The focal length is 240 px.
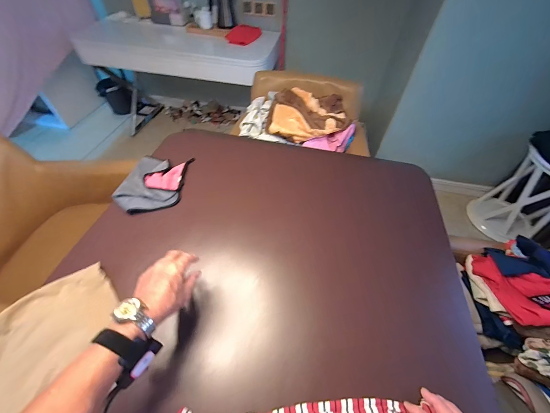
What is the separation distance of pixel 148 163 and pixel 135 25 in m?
1.987

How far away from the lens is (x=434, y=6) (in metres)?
1.389

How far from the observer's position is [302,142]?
1.173 metres

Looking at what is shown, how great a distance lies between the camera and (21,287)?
0.951m

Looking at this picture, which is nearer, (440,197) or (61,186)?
(61,186)

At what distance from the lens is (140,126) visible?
7.922ft

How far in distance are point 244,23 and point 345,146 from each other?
4.923 ft

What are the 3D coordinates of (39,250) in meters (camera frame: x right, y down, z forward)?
(-0.994, 0.183, 1.004)

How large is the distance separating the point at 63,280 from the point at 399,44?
2187 mm

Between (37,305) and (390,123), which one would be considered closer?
(37,305)

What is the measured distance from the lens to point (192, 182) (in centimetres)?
78.6

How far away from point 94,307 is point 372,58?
2.250 m

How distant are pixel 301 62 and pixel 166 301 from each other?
233.8 centimetres

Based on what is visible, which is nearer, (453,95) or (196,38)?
(453,95)

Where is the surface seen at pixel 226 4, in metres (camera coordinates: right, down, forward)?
(-0.347, -1.452, 1.716)

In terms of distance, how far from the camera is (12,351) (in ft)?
1.446

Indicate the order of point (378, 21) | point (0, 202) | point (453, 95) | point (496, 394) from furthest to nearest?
1. point (378, 21)
2. point (453, 95)
3. point (0, 202)
4. point (496, 394)

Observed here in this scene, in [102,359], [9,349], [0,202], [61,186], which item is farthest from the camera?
[61,186]

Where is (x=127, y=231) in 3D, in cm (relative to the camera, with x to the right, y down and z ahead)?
(-39.3, 6.8, 63.6)

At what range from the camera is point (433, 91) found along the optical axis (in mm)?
1590

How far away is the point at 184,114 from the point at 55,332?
2405 mm

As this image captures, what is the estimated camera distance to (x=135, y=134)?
7.485 ft

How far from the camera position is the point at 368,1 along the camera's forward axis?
165.7 cm
